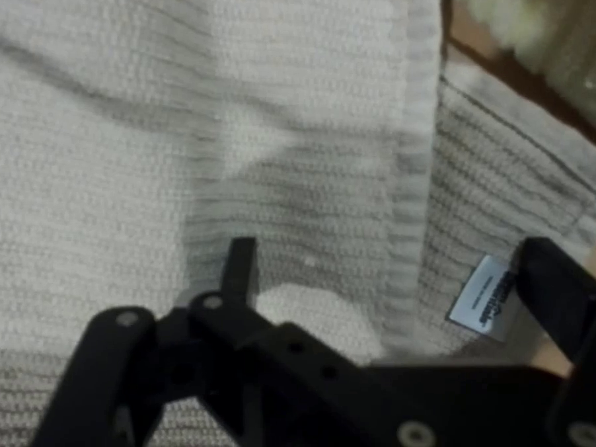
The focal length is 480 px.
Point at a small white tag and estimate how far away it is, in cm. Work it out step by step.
Pixel: (485, 309)
Opposite edges: (476, 330), (507, 267)
Size in pixels = sqrt((507 - 476)^2 + (330 - 267)^2) = 70 px
True size ≈ 2.4 cm
Distance = focal length * true size / size in pixels = 480 * 2.4 / 70 = 16.5 cm
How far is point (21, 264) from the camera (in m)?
0.138
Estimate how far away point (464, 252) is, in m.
0.160
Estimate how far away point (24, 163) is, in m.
0.136
